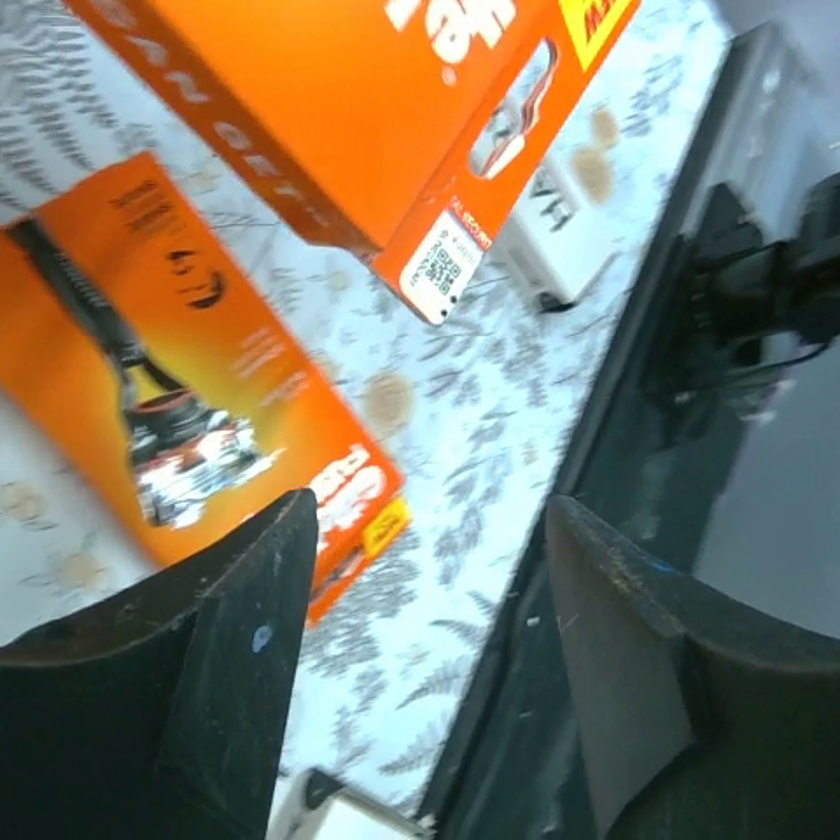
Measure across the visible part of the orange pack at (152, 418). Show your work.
True size: about 9.8 cm
Edges: (84, 473), (278, 319)
Apparent size = sqrt((278 - 84)^2 + (473 - 319)^2) = 248 px
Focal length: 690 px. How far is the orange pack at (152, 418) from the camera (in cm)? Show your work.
Distance = focal length * true size / apparent size = 690 * 9.8 / 248 = 27.3 cm
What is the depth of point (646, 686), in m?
0.079
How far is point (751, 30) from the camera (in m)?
0.594
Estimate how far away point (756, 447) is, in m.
0.530
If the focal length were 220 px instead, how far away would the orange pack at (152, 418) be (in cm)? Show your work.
Distance = focal length * true size / apparent size = 220 * 9.8 / 248 = 8.7 cm
